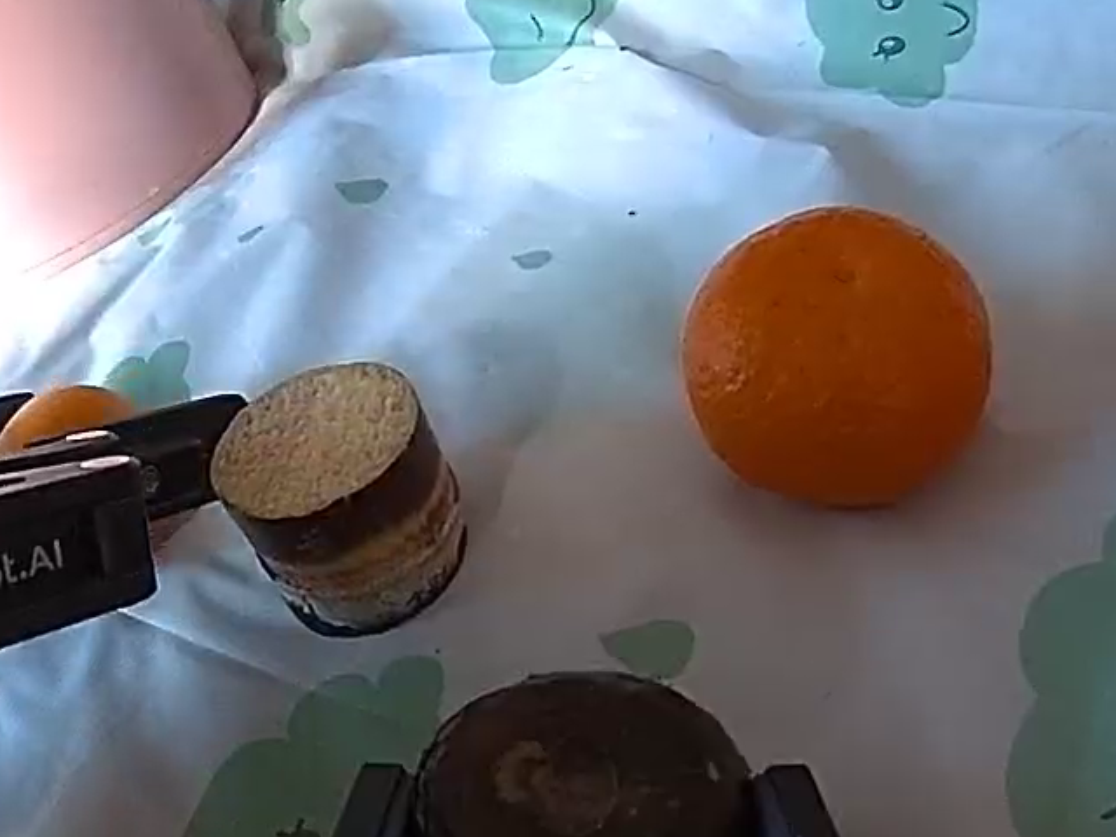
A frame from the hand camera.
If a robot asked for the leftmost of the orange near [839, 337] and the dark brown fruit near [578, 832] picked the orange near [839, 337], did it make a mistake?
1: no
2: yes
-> 2
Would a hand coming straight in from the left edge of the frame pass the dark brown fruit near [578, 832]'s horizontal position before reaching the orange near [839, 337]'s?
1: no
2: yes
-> 2
